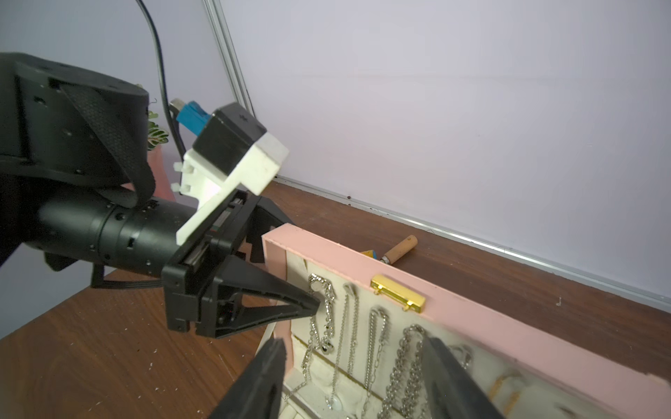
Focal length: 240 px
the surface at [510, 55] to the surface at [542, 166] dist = 16.3 cm.
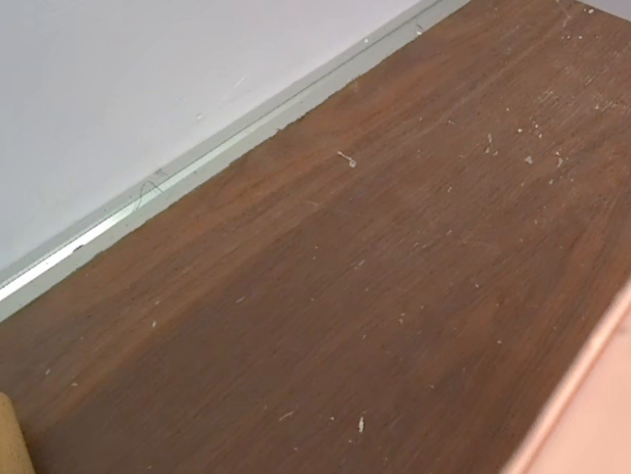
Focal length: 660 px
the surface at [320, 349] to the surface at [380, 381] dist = 3.8 cm.
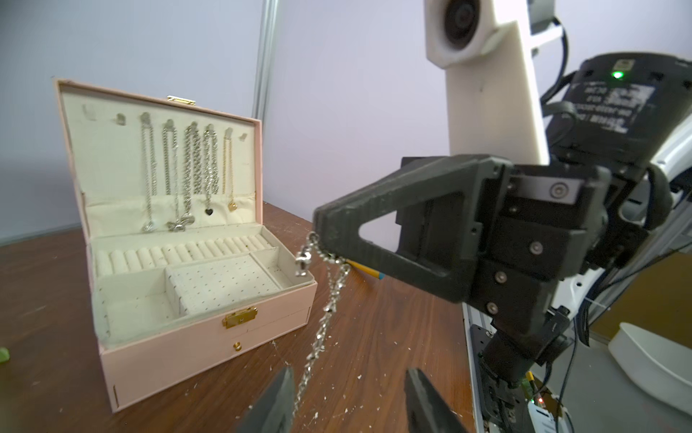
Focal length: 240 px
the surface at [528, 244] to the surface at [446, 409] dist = 7.8 cm.
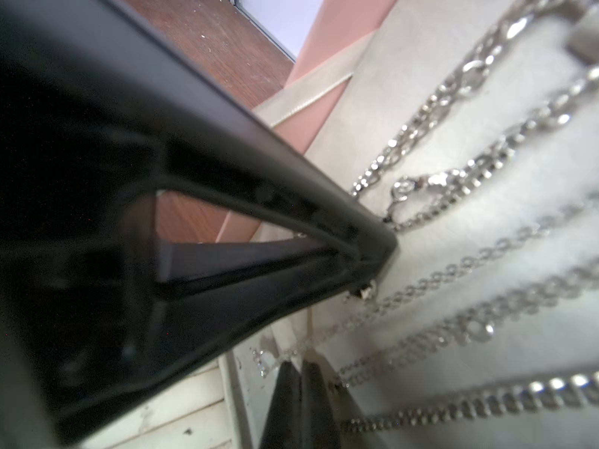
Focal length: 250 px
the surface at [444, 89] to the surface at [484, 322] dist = 5.0 cm.
